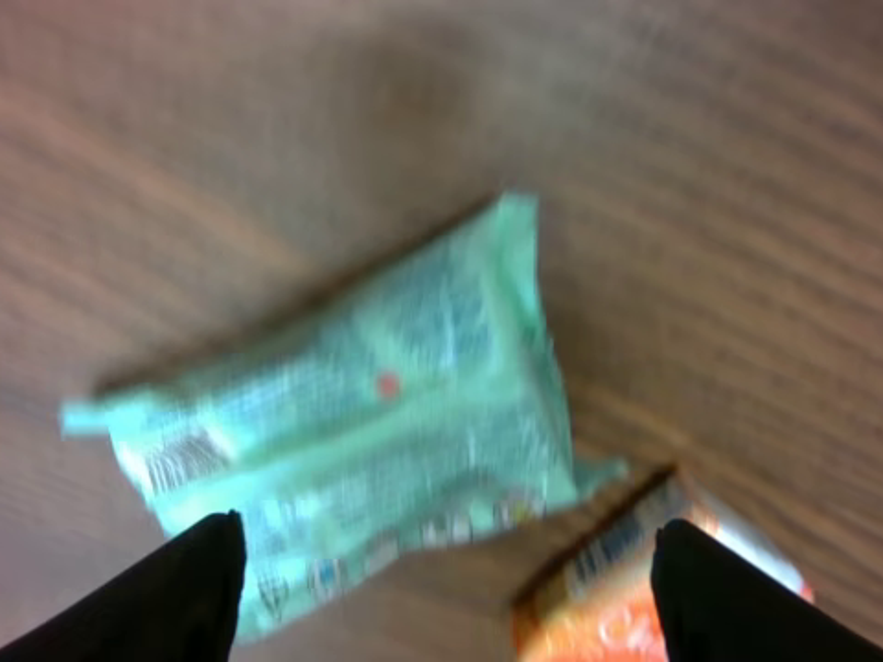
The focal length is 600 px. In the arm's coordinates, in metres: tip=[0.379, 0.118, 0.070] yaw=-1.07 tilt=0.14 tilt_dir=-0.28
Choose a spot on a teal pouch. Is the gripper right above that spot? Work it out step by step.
Teal pouch: at (370, 431)
Where the gripper would land: (431, 386)
Error right in the picture ≈ -0.016 m
Error up in the picture ≈ -0.013 m
Picture right, in the arm's axes = (cos(yaw), sin(yaw)) = (cos(-1.07), sin(-1.07)) = (0.480, -0.877)
Picture up, in the arm's axes = (-sin(yaw), cos(yaw)) = (0.877, 0.480)
Move = error right × picture right + error up × picture up = -0.016 × (0.480, -0.877) + (-0.013) × (0.877, 0.480) = (-0.019, 0.008) m
Goal = tip + move = (0.379, 0.118) + (-0.019, 0.008) = (0.360, 0.126) m
Distance to move = √((-0.019)² + 0.008²) = 0.021 m
Lined up (within 0.02 m)? 0.021 ≥ 0.02, so no
